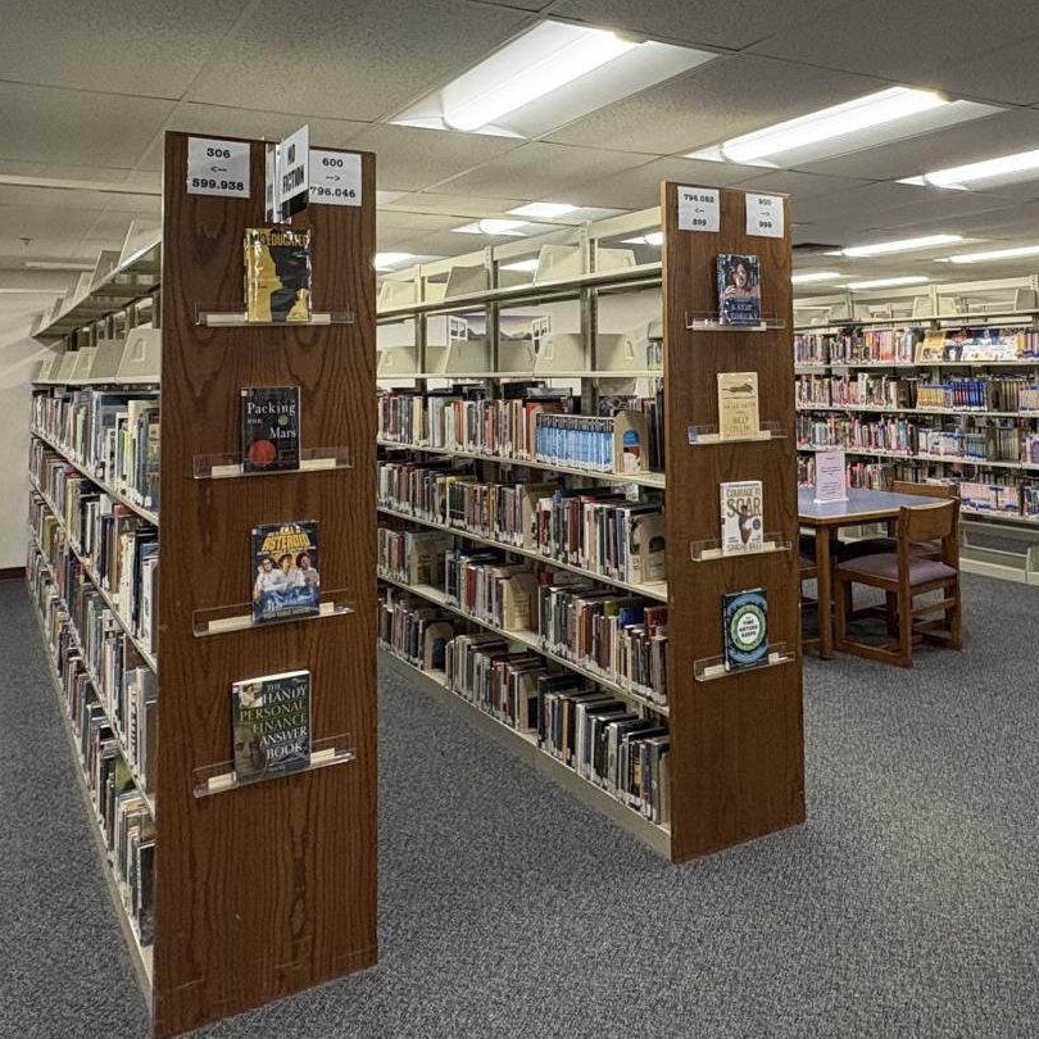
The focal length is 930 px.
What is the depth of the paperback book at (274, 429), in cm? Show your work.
Edge pixels: (270, 386), (270, 472)
Real size ~ 20.9 cm
Apparent size = 472 - 386 = 86 px
Distance from the camera = focal length * real size / apparent size = 930 * 20.9 / 86 = 226.0 cm
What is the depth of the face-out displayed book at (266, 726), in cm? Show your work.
Edge pixels: (271, 674), (271, 779)
Real size ~ 25.9 cm
Apparent size = 779 - 674 = 105 px
Distance from the camera = focal length * real size / apparent size = 930 * 25.9 / 105 = 229.4 cm
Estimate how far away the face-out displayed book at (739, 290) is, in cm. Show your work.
Edge pixels: (737, 254), (740, 327)
Real size ~ 23.7 cm
Apparent size = sqrt((740 - 737)**2 + (327 - 254)**2) = 73 px
Distance from the camera = focal length * real size / apparent size = 930 * 23.7 / 73 = 301.9 cm
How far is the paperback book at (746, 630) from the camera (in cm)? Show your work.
Edge pixels: (744, 590), (748, 669)
Real size ~ 26.7 cm
Apparent size = sqrt((748 - 744)**2 + (669 - 590)**2) = 79 px
Distance from the camera = focal length * real size / apparent size = 930 * 26.7 / 79 = 314.3 cm
